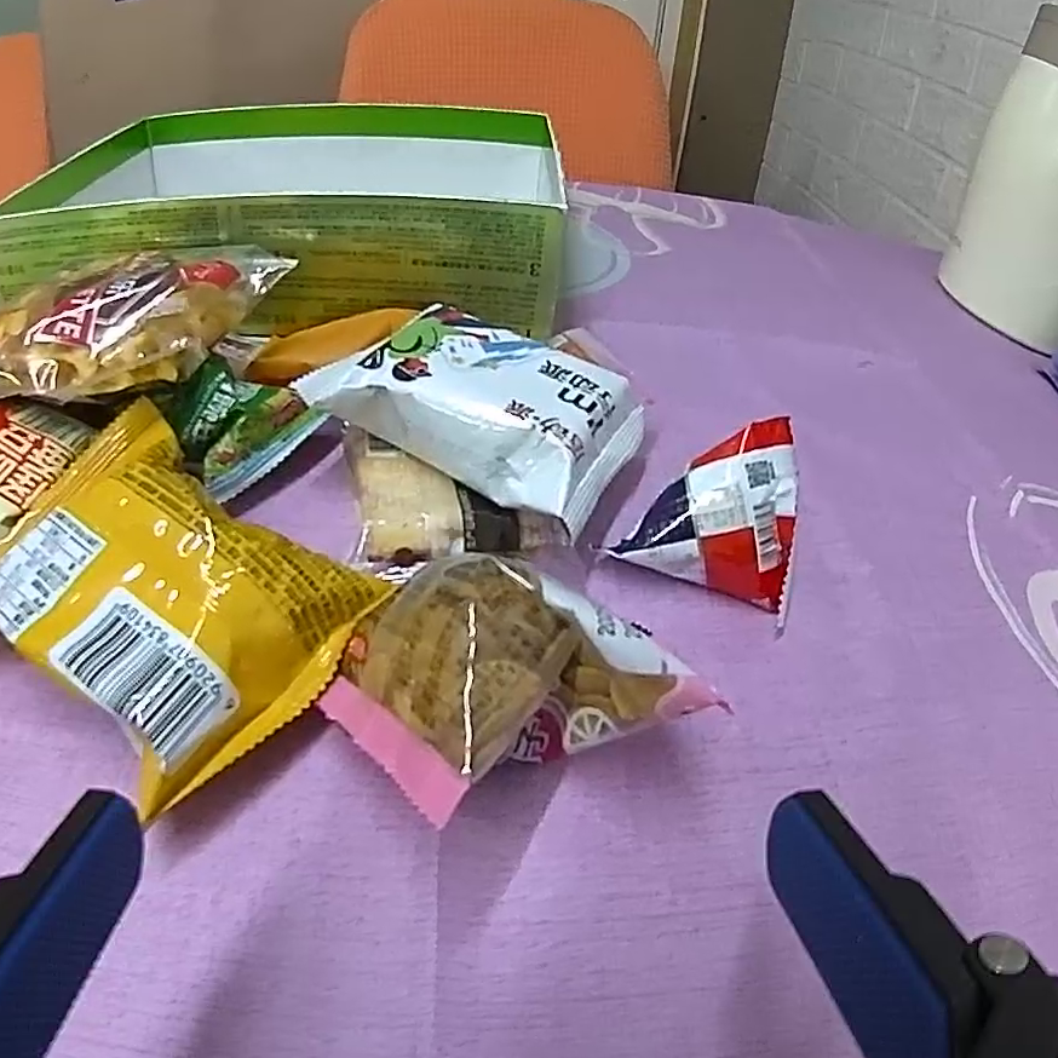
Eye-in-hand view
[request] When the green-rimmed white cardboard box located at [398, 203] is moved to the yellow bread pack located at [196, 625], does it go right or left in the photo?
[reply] left
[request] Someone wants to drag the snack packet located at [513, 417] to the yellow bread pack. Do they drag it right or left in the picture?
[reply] left
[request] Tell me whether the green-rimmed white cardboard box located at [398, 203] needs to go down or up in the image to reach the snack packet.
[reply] down
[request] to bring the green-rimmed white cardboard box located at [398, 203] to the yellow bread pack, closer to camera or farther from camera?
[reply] closer
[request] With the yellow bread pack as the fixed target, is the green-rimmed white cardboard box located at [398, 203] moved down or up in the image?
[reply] down
